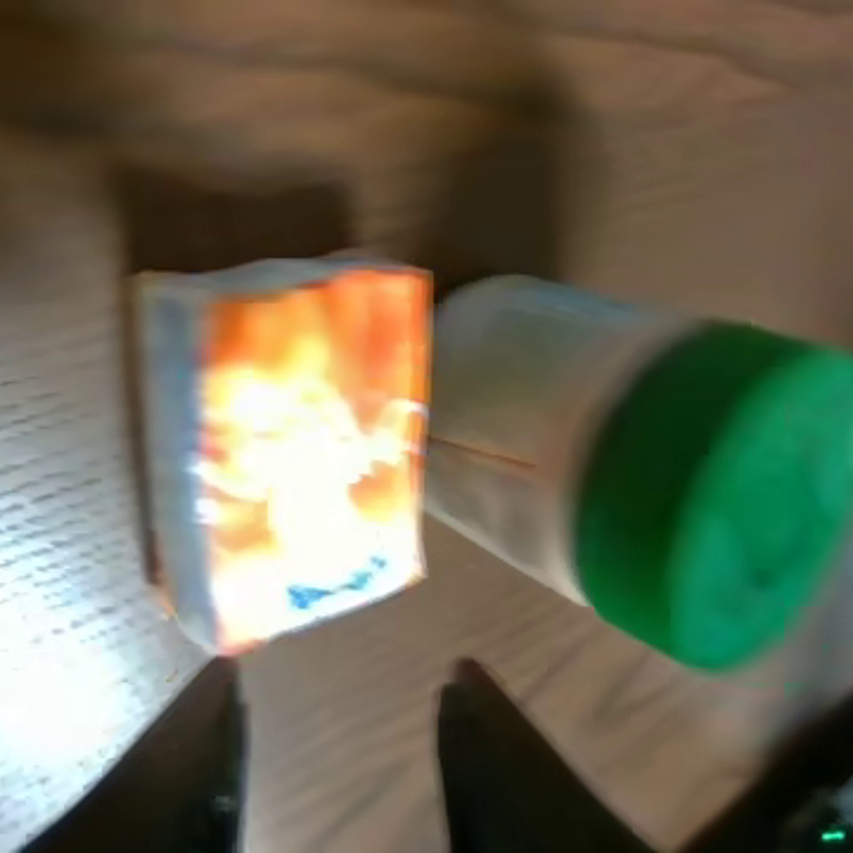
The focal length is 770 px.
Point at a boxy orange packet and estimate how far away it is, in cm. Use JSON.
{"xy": [285, 342], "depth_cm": 13.5}
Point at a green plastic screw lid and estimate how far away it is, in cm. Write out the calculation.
Position in the image: (738, 449)
Opposite edges: (644, 640), (792, 343)
Size in the image = √((792 - 644)² + (640 - 343)²) = 332 px
Real size ≈ 6.0 cm
Depth = focal length · real size / size in the image = 770 · 6.0 / 332 = 13.9 cm
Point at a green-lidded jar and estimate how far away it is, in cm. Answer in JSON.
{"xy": [657, 439], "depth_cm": 13.6}
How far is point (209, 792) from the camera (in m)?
0.084
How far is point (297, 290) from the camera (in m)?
0.134
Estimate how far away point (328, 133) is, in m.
0.159
